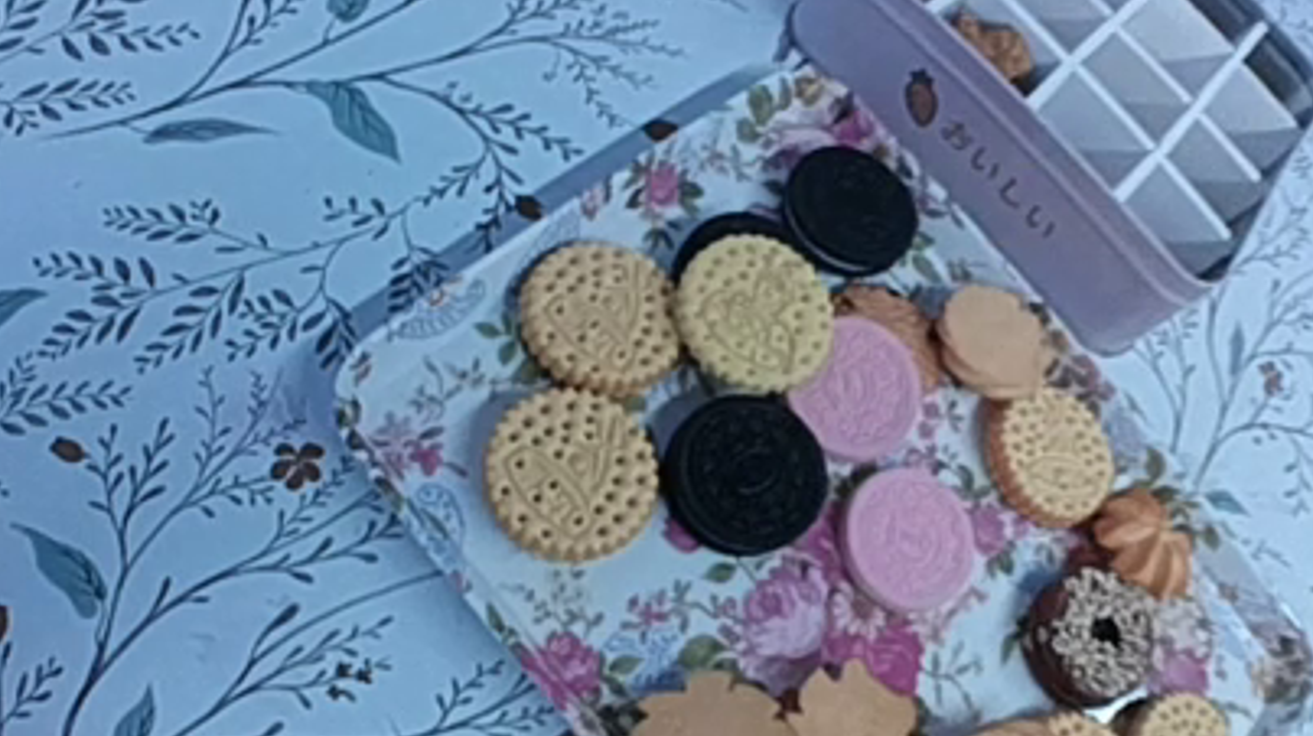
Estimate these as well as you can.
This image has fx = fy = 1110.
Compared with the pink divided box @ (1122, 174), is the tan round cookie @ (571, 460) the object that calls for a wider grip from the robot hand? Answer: no
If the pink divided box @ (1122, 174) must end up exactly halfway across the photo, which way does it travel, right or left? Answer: left
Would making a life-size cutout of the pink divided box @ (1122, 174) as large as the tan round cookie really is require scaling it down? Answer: yes
